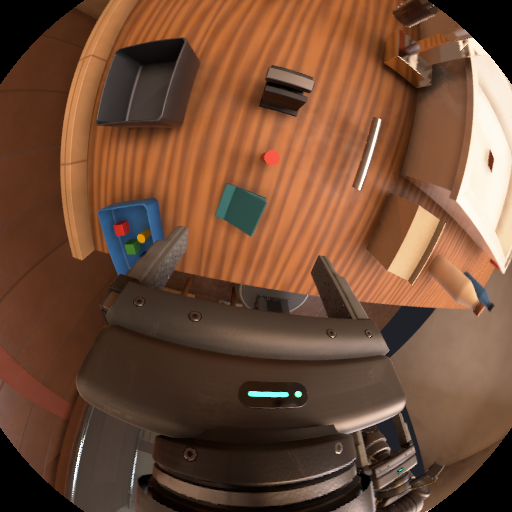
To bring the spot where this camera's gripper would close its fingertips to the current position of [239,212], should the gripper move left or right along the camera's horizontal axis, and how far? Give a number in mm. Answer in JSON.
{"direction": "left", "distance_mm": 24}

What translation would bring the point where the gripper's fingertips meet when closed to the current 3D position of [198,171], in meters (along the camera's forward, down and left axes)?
(0.117, -0.133, 0.091)

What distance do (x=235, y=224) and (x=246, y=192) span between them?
55mm

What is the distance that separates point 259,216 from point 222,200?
0.069 metres

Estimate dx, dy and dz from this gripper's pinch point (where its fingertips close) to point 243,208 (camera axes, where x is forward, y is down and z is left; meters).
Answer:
(0.129, -0.070, 0.017)

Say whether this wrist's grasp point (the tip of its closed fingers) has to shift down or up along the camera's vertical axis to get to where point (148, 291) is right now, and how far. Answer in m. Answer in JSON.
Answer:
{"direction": "down", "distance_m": 0.017}

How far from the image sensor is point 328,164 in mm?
266

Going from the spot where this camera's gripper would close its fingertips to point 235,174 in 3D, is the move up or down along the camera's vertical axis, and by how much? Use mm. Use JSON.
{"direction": "up", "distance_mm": 126}

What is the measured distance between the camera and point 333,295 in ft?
0.384

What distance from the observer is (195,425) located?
0.028 metres

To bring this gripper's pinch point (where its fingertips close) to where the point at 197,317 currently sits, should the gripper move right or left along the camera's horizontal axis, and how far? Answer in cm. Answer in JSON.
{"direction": "left", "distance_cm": 1.7}

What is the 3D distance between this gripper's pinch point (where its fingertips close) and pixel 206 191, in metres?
0.188

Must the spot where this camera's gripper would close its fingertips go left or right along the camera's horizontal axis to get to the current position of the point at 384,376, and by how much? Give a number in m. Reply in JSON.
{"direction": "right", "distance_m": 0.049}

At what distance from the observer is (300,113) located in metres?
0.224

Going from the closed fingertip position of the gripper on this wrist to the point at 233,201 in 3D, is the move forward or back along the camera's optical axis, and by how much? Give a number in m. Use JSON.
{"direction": "forward", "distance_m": 0.134}

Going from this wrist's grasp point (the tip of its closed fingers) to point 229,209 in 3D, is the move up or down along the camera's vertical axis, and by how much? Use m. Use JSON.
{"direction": "up", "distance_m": 0.072}

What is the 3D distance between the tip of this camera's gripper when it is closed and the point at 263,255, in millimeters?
200

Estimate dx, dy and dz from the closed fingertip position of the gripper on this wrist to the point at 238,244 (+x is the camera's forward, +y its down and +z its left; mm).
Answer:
(186, -17, 30)

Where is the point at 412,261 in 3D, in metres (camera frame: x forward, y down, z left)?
(0.247, 0.010, -0.278)

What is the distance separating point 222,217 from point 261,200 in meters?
0.077
